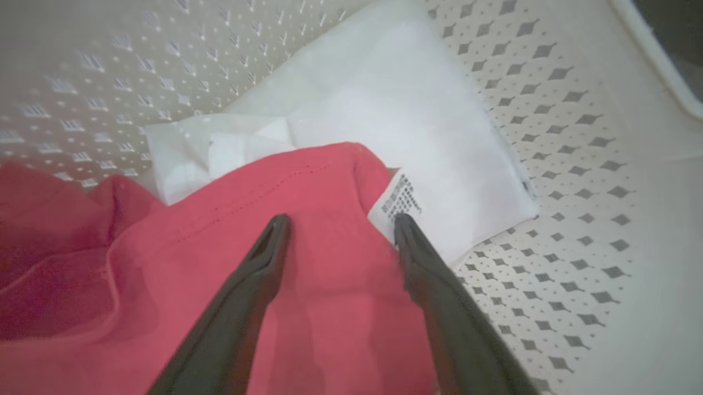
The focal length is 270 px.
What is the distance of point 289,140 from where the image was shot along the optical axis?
156mm

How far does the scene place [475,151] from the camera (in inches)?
7.13

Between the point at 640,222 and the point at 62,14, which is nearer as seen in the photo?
the point at 62,14

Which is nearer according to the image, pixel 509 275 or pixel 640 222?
pixel 640 222

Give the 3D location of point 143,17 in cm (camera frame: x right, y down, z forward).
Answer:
(-6.9, -5.7, 8.6)

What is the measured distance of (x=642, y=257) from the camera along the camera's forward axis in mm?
113

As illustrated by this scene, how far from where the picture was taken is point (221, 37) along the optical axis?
114 millimetres

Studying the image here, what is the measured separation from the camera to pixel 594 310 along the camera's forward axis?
11.9 cm

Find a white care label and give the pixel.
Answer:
(397, 199)

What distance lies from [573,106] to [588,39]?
3.1 centimetres

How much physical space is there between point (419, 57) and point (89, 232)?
0.193 m

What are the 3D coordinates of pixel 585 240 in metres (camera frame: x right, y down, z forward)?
(0.126, 0.028, 0.139)

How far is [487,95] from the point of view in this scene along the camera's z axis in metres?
0.153

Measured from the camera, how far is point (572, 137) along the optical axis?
13.2 cm

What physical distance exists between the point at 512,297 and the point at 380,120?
13.4 cm

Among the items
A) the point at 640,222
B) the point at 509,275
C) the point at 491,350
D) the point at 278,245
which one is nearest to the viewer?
the point at 491,350

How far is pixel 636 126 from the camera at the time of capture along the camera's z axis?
0.351 ft

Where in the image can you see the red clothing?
(308, 285)
